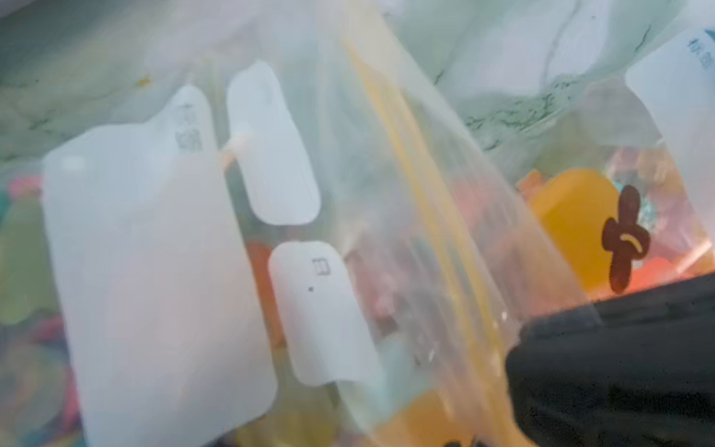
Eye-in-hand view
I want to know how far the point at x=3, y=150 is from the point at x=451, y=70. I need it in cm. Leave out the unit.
10.8
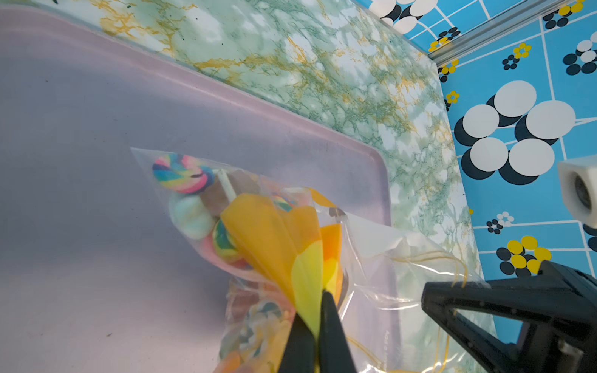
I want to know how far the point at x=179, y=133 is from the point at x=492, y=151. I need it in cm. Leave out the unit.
68.9
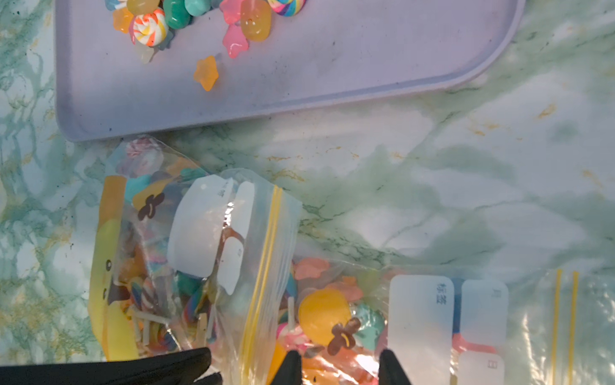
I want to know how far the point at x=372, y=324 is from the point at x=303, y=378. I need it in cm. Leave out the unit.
4.7
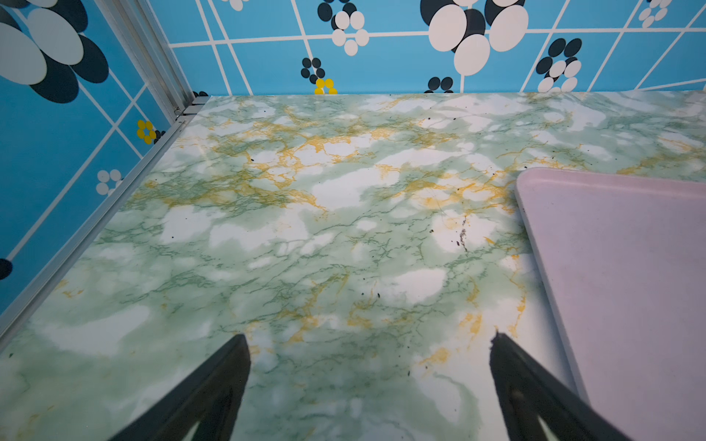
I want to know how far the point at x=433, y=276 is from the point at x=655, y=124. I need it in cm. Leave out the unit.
39.7
